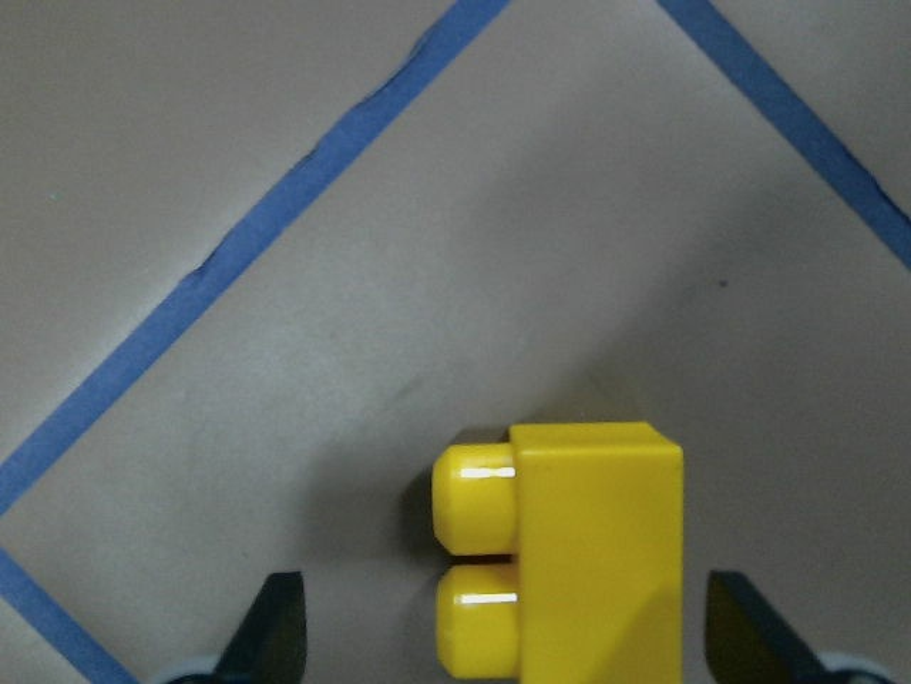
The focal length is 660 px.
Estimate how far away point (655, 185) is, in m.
0.170
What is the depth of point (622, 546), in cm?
14.8
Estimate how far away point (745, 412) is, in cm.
17.5
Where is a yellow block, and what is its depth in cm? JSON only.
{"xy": [577, 499], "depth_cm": 14.8}
